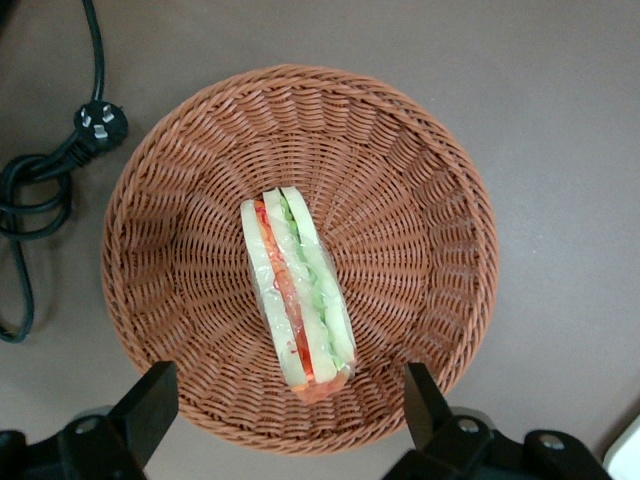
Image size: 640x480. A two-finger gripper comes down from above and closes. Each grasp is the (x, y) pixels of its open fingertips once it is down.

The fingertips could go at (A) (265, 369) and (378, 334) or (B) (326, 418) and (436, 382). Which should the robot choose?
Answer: A

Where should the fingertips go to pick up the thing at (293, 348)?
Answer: [[249, 315], [366, 367]]

